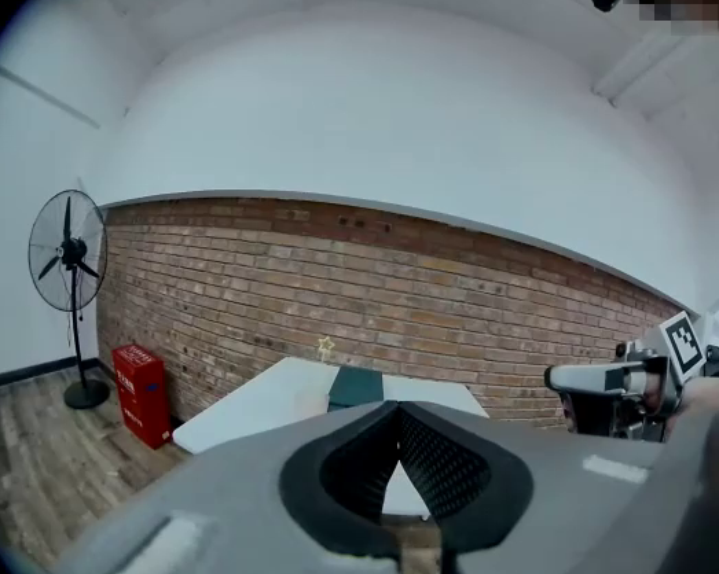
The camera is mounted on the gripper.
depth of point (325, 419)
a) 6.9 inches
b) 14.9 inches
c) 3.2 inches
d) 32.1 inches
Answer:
c
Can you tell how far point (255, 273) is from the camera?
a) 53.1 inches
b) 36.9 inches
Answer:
b
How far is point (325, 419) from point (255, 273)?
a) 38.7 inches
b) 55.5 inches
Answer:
a
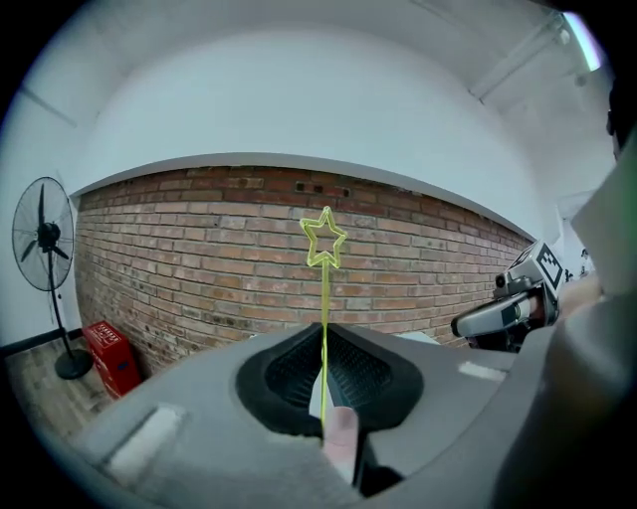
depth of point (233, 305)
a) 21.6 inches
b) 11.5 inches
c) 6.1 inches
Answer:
a
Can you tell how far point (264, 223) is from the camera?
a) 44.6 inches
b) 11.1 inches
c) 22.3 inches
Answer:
c
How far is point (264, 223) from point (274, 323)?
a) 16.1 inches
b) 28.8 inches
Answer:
a
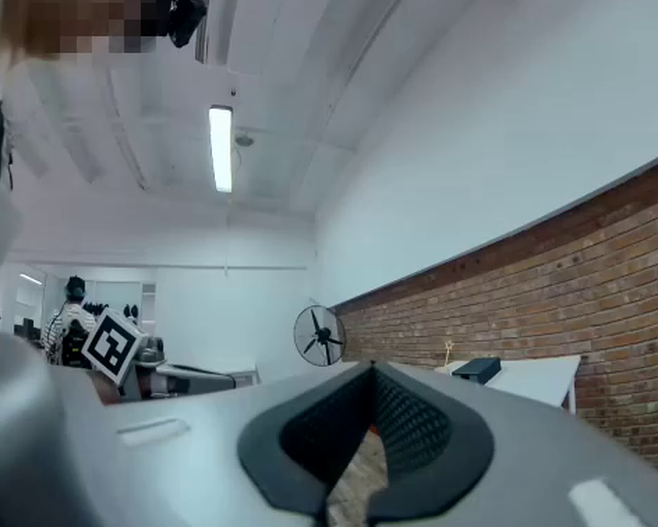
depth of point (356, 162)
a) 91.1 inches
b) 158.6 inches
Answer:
a
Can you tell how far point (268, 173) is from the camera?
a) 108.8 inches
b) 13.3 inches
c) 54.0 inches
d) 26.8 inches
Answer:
a
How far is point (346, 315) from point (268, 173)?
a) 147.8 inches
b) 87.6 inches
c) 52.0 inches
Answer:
b
